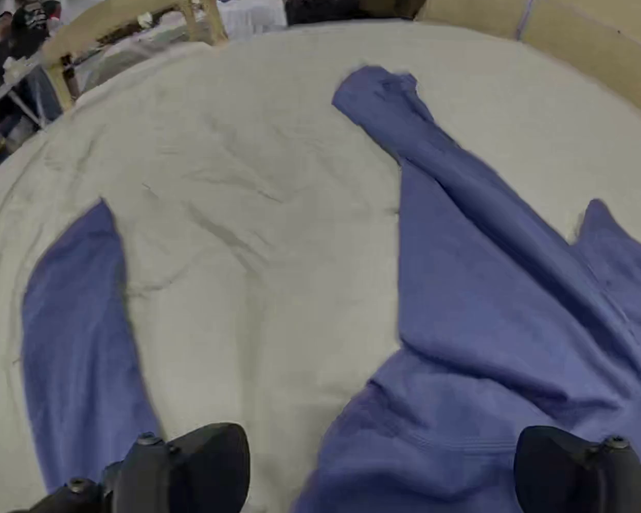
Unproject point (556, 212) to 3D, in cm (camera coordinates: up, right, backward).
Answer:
(4.3, 19.2, -18.7)

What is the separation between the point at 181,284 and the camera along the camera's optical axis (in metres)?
0.170

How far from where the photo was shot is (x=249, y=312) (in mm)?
155

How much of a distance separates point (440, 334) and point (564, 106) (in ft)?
1.669

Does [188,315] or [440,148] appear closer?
[188,315]

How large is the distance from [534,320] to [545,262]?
0.131 ft

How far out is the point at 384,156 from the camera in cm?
23.0

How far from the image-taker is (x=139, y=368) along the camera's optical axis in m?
0.140

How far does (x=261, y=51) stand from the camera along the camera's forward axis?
0.470m

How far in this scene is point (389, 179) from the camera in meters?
0.211

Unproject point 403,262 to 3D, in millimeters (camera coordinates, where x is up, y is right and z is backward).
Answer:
(-3, 48, -167)

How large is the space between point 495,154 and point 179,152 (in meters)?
0.301

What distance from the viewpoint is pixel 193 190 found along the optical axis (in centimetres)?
22.2

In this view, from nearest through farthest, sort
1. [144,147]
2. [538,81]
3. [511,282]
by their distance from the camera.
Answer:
[511,282]
[144,147]
[538,81]

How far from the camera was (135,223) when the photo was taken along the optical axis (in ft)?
0.682

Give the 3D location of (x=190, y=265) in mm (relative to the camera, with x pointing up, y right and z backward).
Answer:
(-4, -83, -178)

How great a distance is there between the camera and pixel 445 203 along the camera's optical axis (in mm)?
187

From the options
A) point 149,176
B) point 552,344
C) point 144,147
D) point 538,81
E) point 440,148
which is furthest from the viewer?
point 538,81

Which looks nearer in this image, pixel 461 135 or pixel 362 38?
pixel 461 135

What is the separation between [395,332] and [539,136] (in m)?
0.310

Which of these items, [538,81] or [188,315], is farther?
[538,81]

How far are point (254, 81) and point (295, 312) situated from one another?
350mm

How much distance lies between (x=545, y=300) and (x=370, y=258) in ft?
0.374
